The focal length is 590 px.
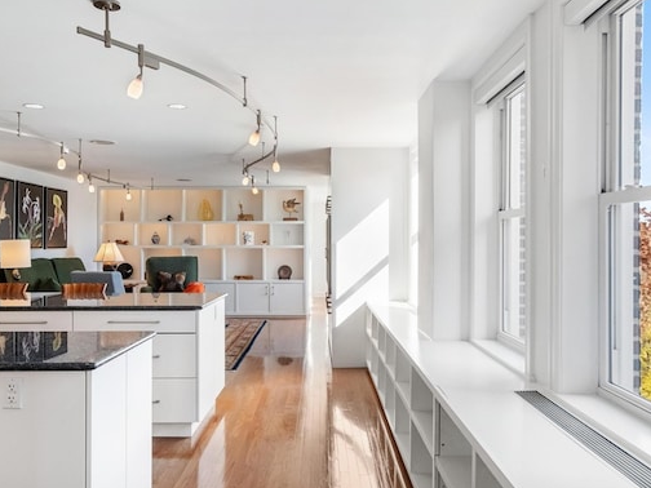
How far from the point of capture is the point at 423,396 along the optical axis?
320cm

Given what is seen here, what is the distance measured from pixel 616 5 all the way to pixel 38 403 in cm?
246

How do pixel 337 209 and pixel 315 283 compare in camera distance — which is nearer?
pixel 337 209

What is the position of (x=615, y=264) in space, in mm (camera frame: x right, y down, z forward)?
(1110, 77, 2259)

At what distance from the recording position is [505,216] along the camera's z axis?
3.51m

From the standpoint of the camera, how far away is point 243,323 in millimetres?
9730

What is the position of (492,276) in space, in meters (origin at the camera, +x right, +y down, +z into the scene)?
(1.05, 0.21, 3.70)

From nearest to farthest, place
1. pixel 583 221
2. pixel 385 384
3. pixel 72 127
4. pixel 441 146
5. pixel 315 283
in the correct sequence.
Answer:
pixel 583 221
pixel 441 146
pixel 385 384
pixel 72 127
pixel 315 283

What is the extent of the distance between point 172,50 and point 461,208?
1.99m

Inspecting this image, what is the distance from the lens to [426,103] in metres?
4.06

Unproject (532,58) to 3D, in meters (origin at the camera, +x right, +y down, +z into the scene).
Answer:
(0.93, -0.83, 2.66)

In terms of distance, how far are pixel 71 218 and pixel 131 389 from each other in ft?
27.9

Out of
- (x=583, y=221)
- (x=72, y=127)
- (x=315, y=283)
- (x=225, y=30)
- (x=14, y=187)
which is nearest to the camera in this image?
(x=583, y=221)

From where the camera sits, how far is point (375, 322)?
547 centimetres

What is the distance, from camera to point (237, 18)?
2.82 meters

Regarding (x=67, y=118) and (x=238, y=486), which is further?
(x=67, y=118)

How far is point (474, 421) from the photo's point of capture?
201 centimetres

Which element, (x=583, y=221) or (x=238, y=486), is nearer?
(x=583, y=221)

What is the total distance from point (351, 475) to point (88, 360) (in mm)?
1736

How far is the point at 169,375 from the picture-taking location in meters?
3.83

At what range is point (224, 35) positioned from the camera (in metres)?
3.06

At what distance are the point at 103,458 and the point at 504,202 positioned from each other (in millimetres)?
2612

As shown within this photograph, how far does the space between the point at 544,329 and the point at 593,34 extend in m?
1.20
